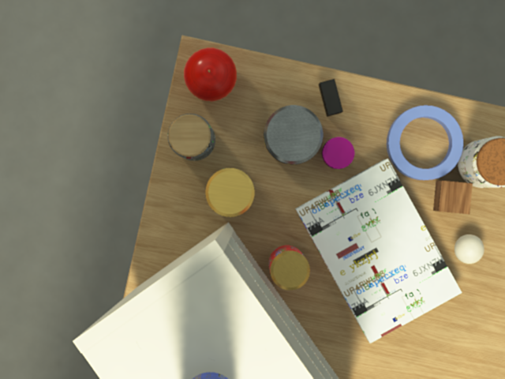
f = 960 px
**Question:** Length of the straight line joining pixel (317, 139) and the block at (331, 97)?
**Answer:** Around 6 cm.

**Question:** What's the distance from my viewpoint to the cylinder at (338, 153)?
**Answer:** The cylinder at (338, 153) sits about 139 cm away.

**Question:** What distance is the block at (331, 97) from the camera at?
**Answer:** Somewhere near 138 cm.

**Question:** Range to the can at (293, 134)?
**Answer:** Looks like 138 cm.

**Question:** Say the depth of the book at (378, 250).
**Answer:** The camera is 138 cm from the book at (378, 250).

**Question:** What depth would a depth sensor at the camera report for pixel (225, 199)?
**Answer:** Its depth is about 129 cm.

